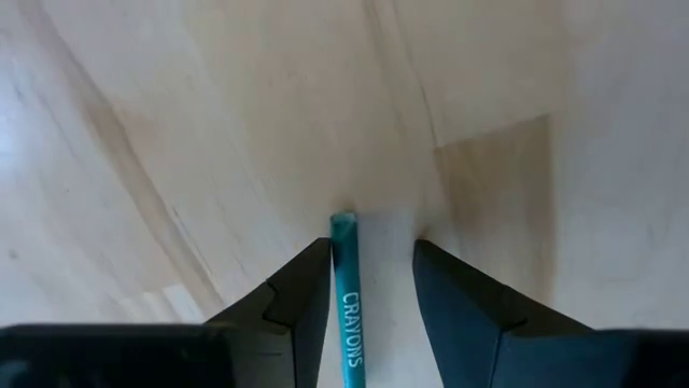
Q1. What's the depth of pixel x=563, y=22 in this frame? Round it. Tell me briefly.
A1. Pixel x=563, y=22 sits about 3in away.

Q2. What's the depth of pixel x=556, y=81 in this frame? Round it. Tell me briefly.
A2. Pixel x=556, y=81 sits about 3in away.

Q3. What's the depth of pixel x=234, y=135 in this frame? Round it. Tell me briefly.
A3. Pixel x=234, y=135 sits about 4in away.

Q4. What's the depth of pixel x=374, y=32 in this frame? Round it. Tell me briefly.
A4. Pixel x=374, y=32 sits about 3in away.

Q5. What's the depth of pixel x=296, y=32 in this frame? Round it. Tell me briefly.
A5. Pixel x=296, y=32 sits about 3in away.

